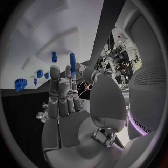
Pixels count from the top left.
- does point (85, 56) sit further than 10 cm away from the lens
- Yes
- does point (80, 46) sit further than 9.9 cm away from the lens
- Yes
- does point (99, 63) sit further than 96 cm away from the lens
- Yes
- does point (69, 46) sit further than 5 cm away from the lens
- Yes
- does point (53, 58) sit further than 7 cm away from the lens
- Yes
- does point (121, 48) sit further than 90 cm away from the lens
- Yes
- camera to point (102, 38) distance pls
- 12.5 cm
